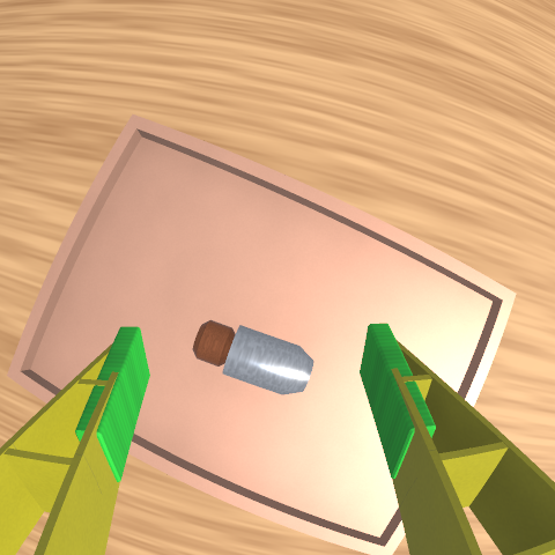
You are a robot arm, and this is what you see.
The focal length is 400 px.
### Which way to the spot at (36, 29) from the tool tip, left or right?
left

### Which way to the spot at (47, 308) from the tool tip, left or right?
left

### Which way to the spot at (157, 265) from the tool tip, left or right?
left

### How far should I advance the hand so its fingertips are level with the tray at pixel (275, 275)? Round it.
0.06 meters

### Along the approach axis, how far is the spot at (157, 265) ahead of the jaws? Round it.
0.06 meters

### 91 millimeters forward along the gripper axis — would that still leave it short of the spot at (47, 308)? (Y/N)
N

